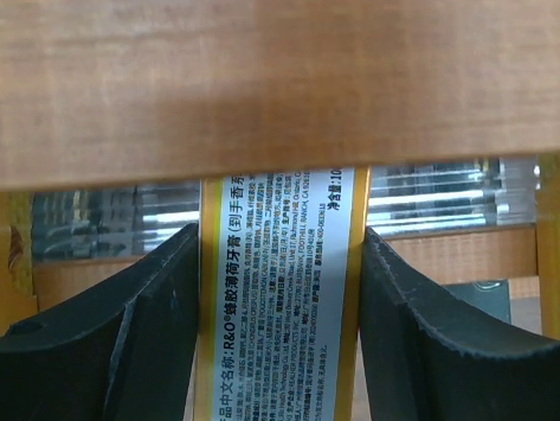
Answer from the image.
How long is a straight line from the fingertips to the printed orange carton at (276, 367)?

4 centimetres.

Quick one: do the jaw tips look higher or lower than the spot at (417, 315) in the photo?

Higher.

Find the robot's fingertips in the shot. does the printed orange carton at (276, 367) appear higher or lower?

Lower.

